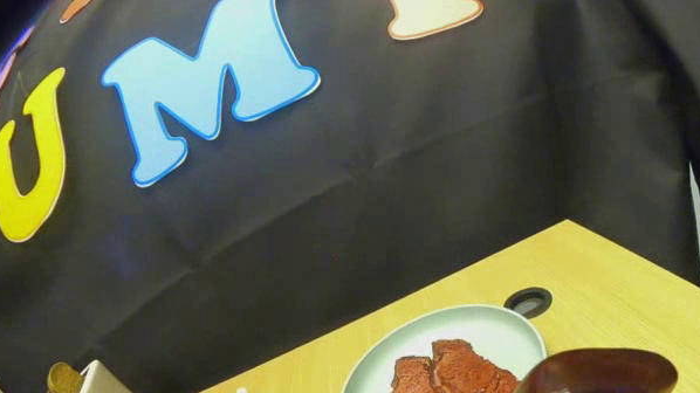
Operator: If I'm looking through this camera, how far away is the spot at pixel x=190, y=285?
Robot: about 0.614 metres
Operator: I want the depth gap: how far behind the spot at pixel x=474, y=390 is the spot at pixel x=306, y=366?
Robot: about 0.204 metres
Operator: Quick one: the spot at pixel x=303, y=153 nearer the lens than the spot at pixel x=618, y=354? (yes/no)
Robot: no
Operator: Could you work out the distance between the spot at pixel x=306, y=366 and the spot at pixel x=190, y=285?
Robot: about 0.289 metres
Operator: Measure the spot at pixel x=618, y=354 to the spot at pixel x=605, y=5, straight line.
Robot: about 0.717 metres
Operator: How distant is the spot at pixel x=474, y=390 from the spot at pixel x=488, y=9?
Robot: about 0.642 metres
